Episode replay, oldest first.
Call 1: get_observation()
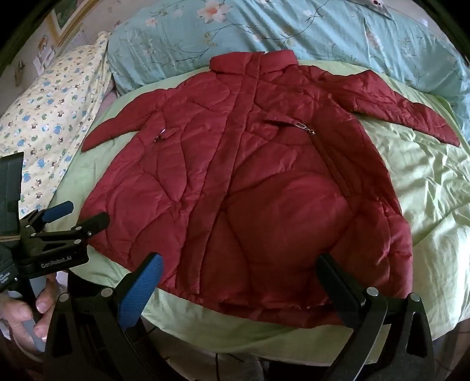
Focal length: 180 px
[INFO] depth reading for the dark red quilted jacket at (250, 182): 23.1 centimetres.
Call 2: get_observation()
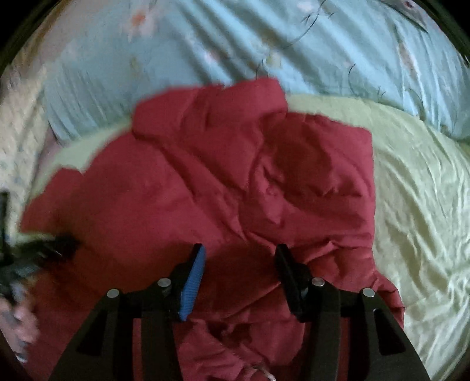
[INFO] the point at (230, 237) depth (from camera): 14.5 centimetres.
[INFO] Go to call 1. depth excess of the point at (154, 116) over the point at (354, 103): 11.0 centimetres.
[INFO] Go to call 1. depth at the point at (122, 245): 22.6 centimetres.
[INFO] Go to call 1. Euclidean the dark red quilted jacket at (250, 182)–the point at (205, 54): 57.6 centimetres.
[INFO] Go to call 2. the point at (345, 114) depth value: 24.2 centimetres.
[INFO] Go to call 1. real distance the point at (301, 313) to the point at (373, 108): 38.6 centimetres.
